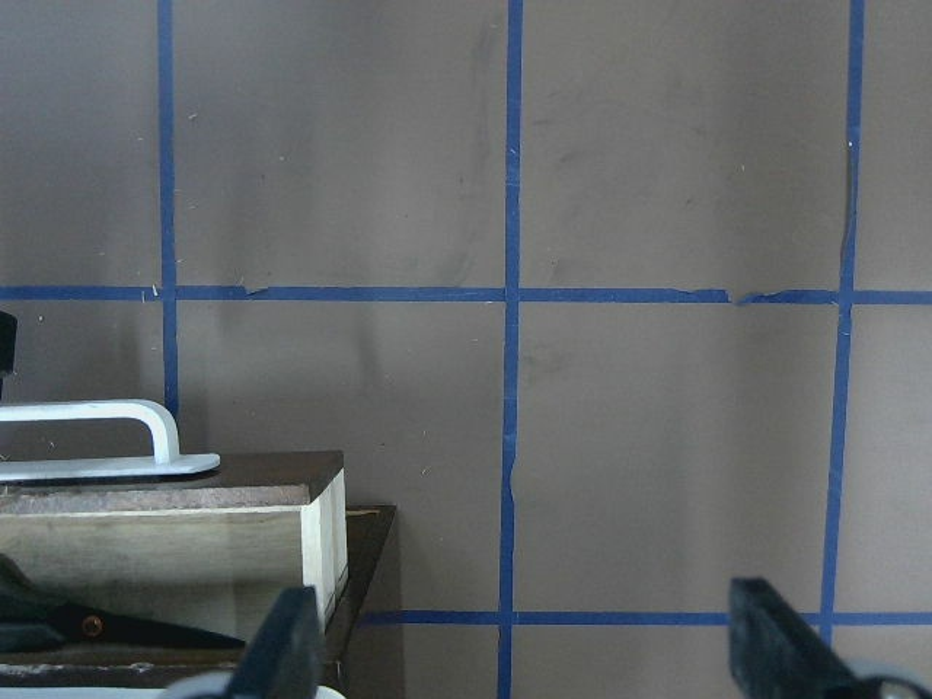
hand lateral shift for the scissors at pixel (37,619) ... Left: 24cm
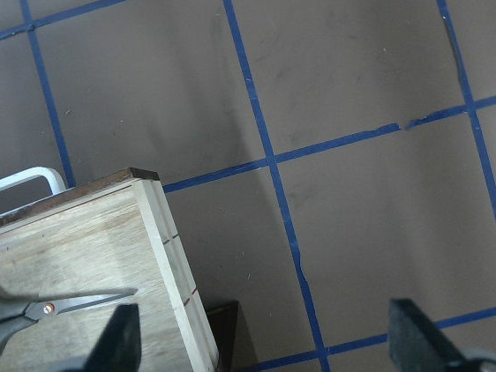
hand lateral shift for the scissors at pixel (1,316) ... Left: 23cm
